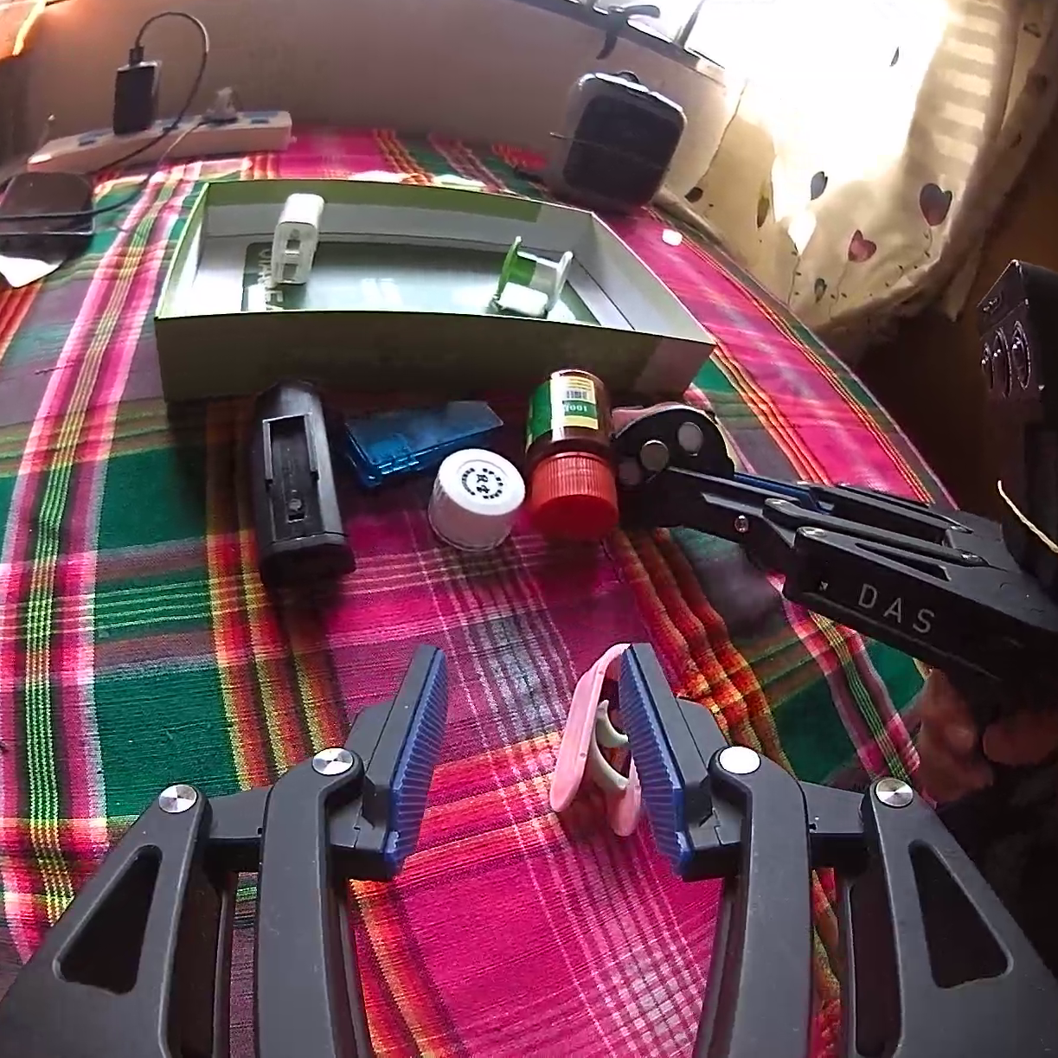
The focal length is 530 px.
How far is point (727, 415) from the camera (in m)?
0.27
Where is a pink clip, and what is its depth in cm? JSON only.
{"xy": [586, 735], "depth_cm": 12.2}
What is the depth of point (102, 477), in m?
0.13
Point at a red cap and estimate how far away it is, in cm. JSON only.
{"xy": [572, 485], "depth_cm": 16.1}
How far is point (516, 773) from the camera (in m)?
0.13
